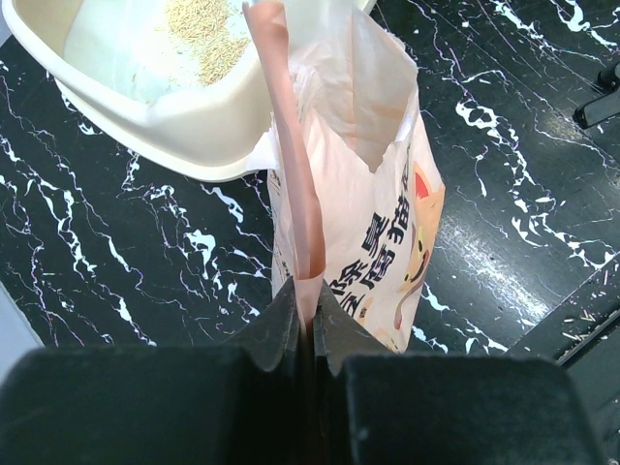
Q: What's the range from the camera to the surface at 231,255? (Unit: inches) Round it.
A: ~16in
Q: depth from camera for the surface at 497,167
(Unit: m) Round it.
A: ~0.37m
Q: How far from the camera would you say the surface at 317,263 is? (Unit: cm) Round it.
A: ~11cm
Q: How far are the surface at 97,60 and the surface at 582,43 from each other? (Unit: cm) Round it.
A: ~51cm
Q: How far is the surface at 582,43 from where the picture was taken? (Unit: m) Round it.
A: ~0.36m
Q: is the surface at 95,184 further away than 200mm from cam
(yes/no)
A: yes
